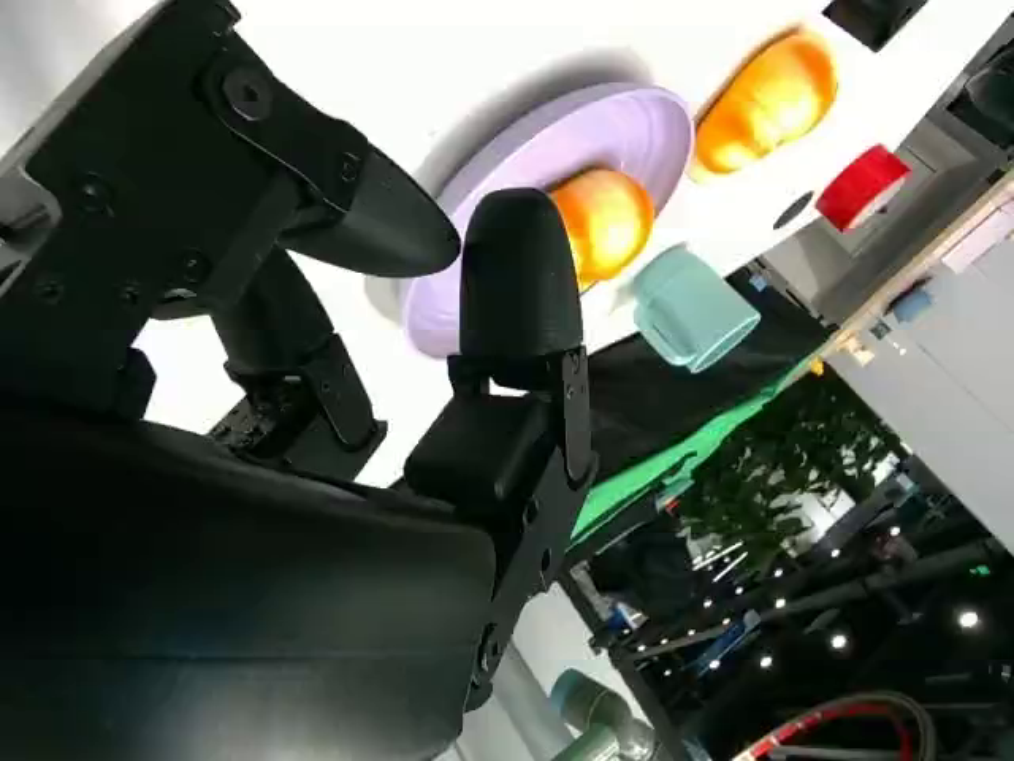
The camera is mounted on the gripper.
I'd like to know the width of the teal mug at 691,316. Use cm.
11.0
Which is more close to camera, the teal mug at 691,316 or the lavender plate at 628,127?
lavender plate
